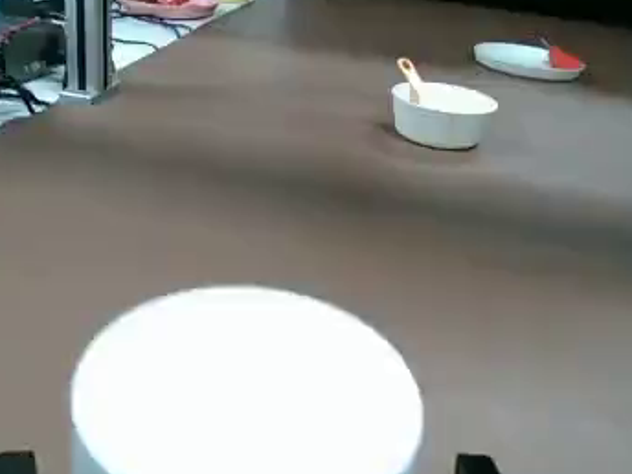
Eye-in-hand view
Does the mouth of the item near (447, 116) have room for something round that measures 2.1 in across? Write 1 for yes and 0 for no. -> 1
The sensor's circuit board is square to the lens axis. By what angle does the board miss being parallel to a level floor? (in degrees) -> 63°
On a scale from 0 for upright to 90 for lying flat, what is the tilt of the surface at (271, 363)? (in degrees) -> 90°
